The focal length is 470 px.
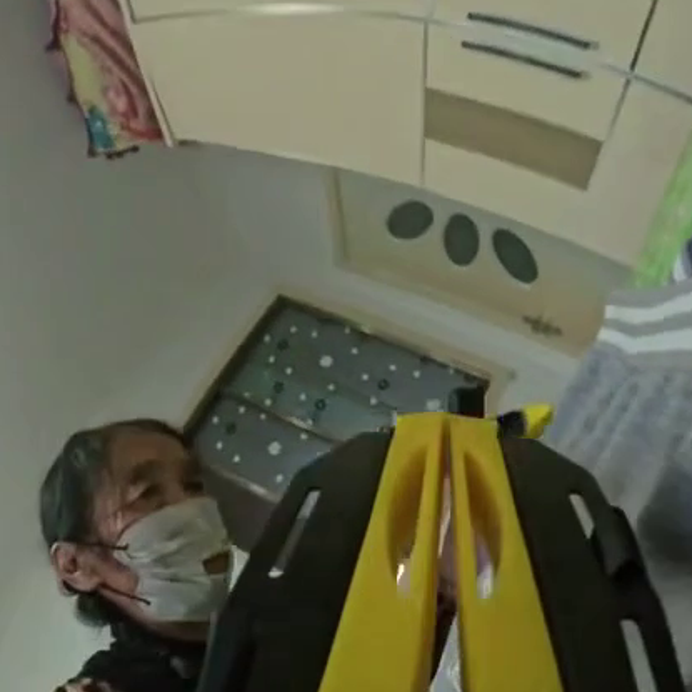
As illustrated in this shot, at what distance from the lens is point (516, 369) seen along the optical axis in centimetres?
292.8

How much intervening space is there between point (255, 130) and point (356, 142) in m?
0.366

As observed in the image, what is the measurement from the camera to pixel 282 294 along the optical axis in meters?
3.401

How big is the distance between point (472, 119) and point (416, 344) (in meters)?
2.077

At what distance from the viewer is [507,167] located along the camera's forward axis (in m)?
1.130

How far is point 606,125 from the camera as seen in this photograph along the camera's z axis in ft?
2.956

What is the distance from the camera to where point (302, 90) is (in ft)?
4.175

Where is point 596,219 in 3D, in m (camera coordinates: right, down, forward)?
(0.609, -0.356, 1.085)

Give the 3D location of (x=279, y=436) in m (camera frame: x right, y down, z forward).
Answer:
(-0.410, 0.524, 2.795)

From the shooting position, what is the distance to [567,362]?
109.53 inches

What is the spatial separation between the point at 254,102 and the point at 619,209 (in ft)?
3.522

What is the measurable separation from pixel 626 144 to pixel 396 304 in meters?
2.246

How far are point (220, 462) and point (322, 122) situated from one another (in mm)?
2025

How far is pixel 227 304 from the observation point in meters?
3.303

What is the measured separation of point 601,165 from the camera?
3.201ft

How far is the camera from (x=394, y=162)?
1.318 m

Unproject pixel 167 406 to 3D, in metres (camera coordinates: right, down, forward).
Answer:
(-1.110, 0.321, 2.835)

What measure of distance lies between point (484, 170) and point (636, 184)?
0.382m
